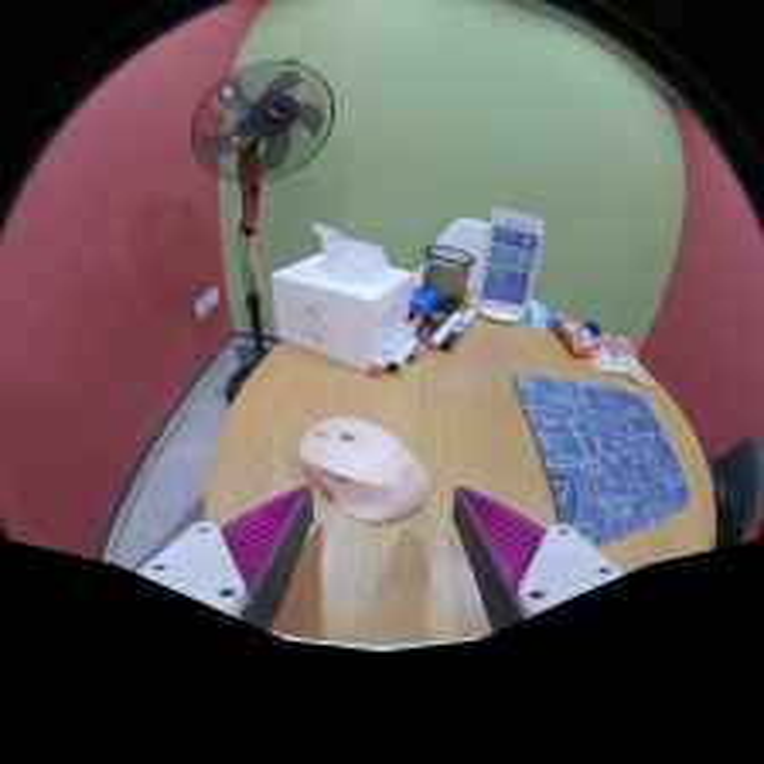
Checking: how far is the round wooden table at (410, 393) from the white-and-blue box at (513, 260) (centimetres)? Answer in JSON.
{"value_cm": 31.0}
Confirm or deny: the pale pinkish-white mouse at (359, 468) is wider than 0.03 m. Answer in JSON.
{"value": true}
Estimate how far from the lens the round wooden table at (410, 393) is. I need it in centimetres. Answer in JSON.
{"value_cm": 33.2}
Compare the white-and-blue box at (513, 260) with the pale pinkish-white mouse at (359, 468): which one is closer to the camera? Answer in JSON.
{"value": "pale pinkish-white mouse"}
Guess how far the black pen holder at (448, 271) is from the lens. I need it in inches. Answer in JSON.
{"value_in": 17.7}
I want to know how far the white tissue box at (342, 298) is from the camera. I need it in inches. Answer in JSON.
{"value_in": 12.1}
